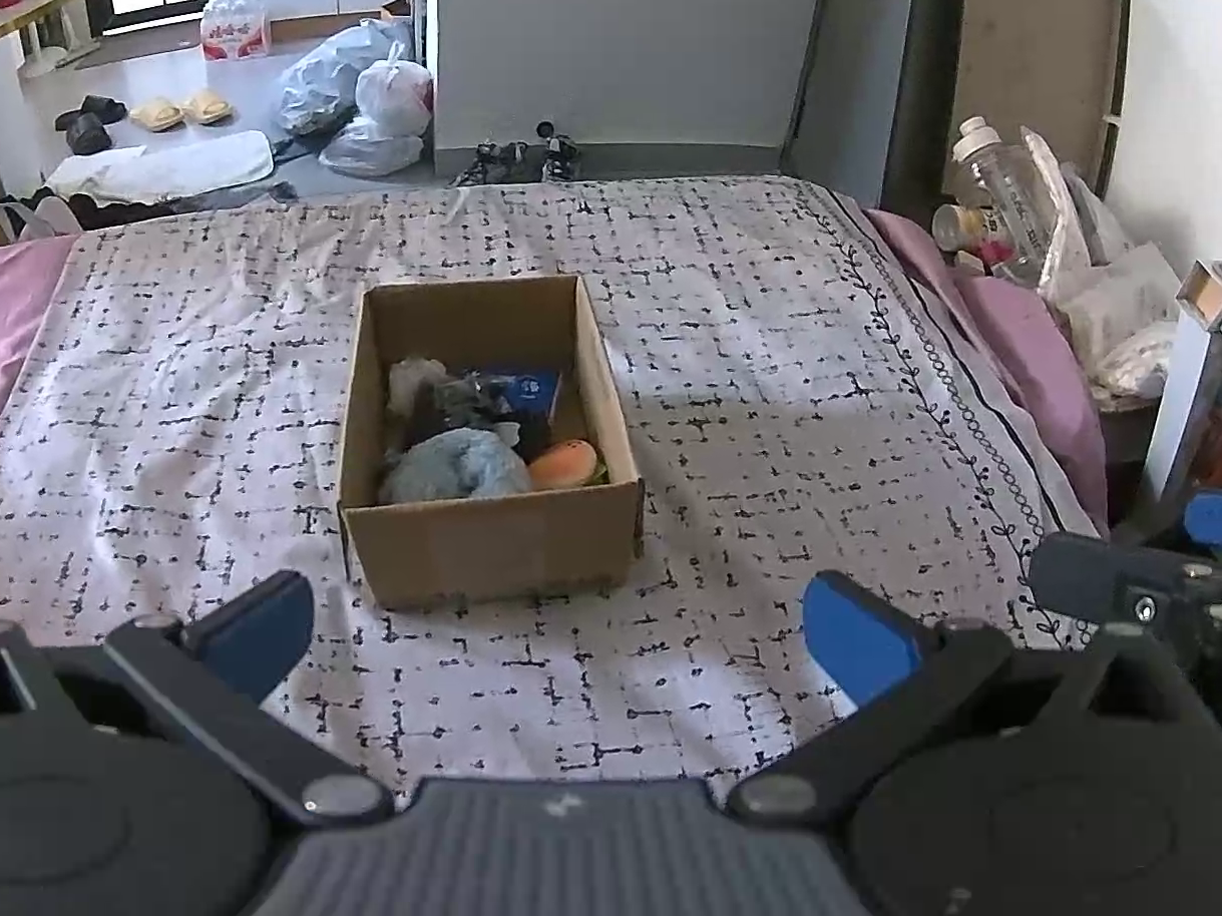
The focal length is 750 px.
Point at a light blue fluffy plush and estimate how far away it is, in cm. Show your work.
Pixel: (467, 461)
Opposite edges: (392, 468), (520, 460)
Apparent size = √((520 - 392)² + (468 - 460)²) = 128 px
Real size ≈ 7.6 cm
Distance from the camera = focal length × real size / apparent size = 750 × 7.6 / 128 = 44.5 cm
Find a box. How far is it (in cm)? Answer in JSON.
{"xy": [533, 543], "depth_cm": 38.6}
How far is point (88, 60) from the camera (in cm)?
241.2
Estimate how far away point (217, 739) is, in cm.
6.4
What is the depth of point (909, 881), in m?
0.045
